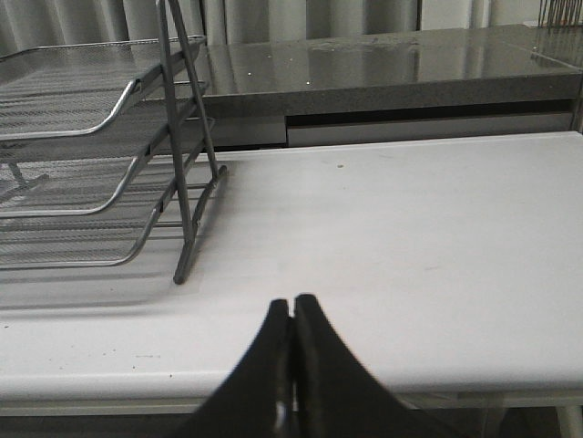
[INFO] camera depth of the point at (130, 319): 39 cm
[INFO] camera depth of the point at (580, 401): 32 cm
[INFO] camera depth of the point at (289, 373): 8 cm
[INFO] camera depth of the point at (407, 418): 6 cm
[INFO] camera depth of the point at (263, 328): 9 cm
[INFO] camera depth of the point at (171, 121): 44 cm
